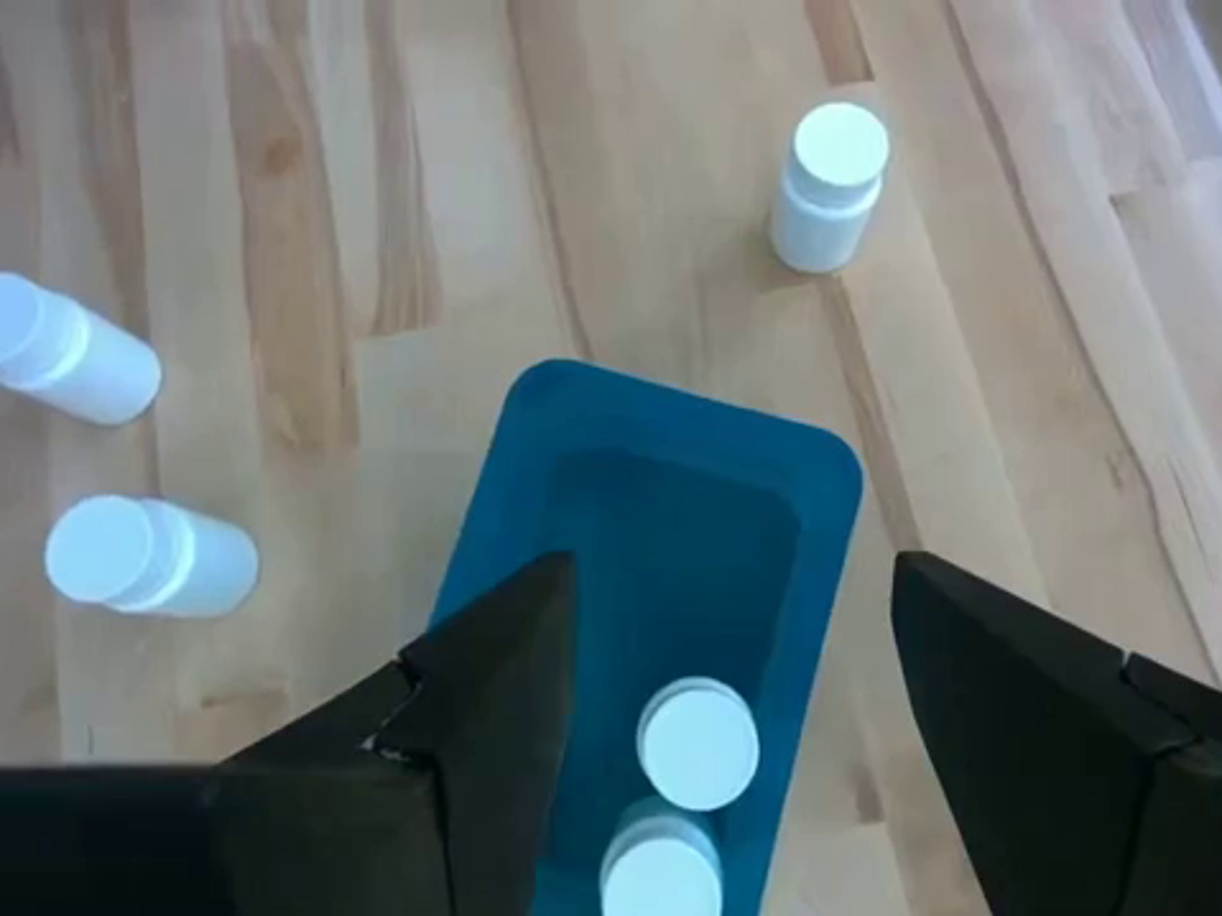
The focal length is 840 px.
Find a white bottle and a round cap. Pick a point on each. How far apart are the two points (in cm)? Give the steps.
White bottle: pixel (24, 332), depth ≈ 29.5 cm
Round cap: pixel (697, 731), depth ≈ 25.0 cm
Gap in the image plane ≈ 27.1 cm
Depth gap = 29.5 - 25.0 = 4.5 cm
Total distance = sqrt(gap in the image plane^2 + depth gap^2) = sqrt(27.1^2 + 4.5^2) = 27.5 cm
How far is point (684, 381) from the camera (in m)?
0.361
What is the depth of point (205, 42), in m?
0.406
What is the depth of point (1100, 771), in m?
0.066
